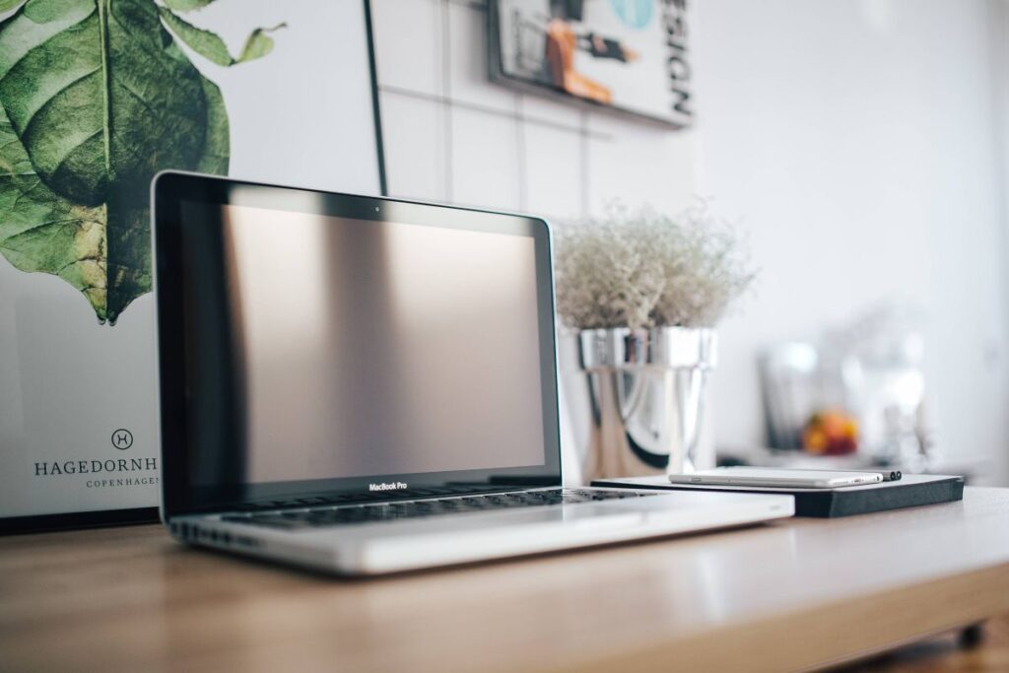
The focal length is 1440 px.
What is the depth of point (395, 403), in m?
1.033
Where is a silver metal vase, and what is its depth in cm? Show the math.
Position in the image: (641, 400)
Edges: (614, 476), (668, 327)
Size in the image = sqrt((668 - 614)^2 + (476 - 327)^2) = 158 px
Physical size ≈ 13.7 cm
Depth = focal length * physical size / size in the image = 1440 * 13.7 / 158 = 124.9 cm
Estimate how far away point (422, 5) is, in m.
1.406
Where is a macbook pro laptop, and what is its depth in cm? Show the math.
Position in the image: (374, 384)
Edges: (158, 284), (783, 515)
Size in the image = sqrt((783 - 158)^2 + (515 - 284)^2) = 666 px
Physical size ≈ 45.8 cm
Depth = focal length * physical size / size in the image = 1440 * 45.8 / 666 = 99.0 cm
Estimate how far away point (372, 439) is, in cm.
101.2
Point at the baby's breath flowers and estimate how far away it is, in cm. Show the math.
Position in the image: (648, 268)
Edges: (558, 275), (748, 262)
Size in the image = sqrt((748 - 558)^2 + (275 - 262)^2) = 190 px
Physical size ≈ 16.6 cm
Depth = focal length * physical size / size in the image = 1440 * 16.6 / 190 = 125.8 cm
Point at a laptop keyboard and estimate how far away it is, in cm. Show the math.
Position in the image: (424, 506)
Edges: (221, 518), (657, 495)
Size in the image = sqrt((657 - 221)^2 + (518 - 495)^2) = 437 px
Physical size ≈ 28.1 cm
Depth = focal length * physical size / size in the image = 1440 * 28.1 / 437 = 92.6 cm
